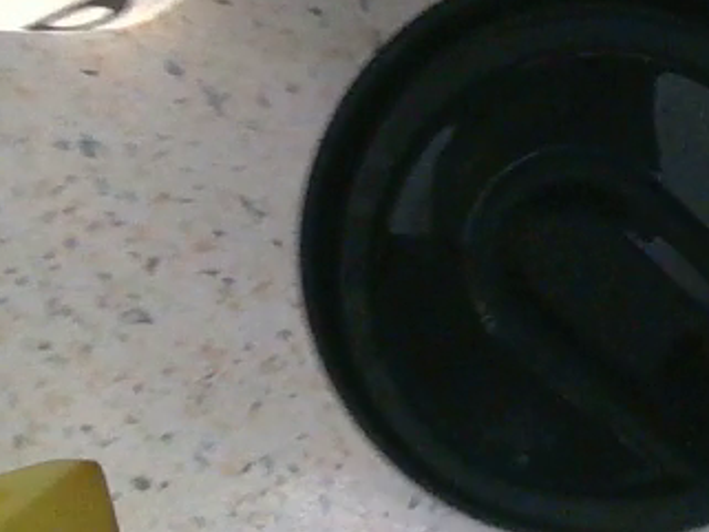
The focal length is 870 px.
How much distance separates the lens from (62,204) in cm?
20.0

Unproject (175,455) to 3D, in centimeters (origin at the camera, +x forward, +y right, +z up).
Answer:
(19.9, -3.8, -4.1)

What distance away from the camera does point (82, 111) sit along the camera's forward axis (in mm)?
196

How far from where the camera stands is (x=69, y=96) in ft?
0.645

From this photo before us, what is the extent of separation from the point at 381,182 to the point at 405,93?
13mm

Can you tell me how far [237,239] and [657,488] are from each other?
10.3cm

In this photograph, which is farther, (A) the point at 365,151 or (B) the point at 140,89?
(B) the point at 140,89

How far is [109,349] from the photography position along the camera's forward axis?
0.660 feet

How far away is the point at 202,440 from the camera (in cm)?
19.7

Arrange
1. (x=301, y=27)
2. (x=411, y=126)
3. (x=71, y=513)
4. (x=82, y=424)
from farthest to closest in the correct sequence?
1. (x=82, y=424)
2. (x=301, y=27)
3. (x=411, y=126)
4. (x=71, y=513)

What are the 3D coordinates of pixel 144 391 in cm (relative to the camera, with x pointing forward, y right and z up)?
(20.0, -4.4, -2.7)

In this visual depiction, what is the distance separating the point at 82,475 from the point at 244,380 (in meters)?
0.095

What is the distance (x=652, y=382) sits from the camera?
116mm

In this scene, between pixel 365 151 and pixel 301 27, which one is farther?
pixel 301 27

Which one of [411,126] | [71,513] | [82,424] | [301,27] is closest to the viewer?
[71,513]

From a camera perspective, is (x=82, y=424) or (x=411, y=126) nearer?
(x=411, y=126)

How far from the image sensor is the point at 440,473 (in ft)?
0.421

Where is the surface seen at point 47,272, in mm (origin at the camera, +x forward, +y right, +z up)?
(204, -67, -1)

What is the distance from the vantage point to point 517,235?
4.59 inches

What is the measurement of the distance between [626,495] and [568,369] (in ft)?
0.065

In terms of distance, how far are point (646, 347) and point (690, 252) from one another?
1.4 cm

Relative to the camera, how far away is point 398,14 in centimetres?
17.1
